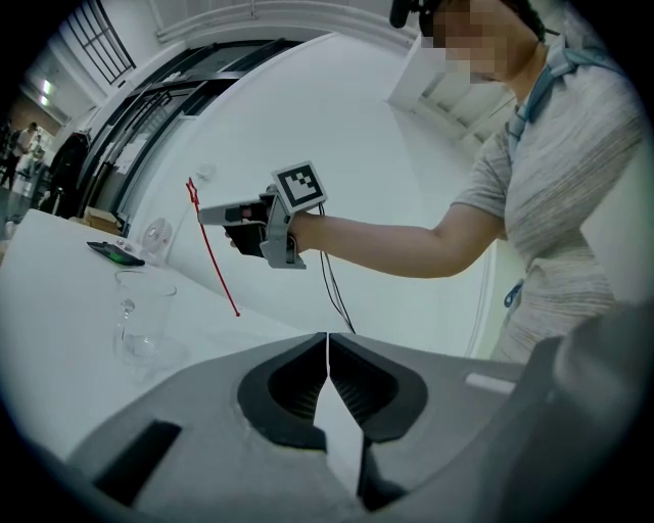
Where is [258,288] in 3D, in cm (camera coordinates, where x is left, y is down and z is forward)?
(30.0, 12.5, 62.4)

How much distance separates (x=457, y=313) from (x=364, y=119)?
1.417 meters

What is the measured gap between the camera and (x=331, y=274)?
67.2cm

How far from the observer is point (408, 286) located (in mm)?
744

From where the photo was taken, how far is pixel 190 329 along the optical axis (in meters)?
0.391

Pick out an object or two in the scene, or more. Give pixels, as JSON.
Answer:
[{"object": "cup", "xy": [142, 316]}, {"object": "red star stick", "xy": [208, 245]}]

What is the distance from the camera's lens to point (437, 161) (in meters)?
0.883

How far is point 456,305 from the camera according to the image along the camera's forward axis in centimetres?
80.3

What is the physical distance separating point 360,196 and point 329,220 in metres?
0.593

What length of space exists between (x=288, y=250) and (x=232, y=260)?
522mm

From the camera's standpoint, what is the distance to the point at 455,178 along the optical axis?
90.8cm

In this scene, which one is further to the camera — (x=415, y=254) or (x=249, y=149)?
(x=249, y=149)

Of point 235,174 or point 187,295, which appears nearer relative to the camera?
point 187,295

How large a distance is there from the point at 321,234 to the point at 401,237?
0.389 ft

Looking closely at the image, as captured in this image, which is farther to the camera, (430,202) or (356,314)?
(430,202)

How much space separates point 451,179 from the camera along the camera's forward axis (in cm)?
89.5

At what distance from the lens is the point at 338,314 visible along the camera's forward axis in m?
0.672

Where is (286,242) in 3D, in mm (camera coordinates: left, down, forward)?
(60, -25, 221)
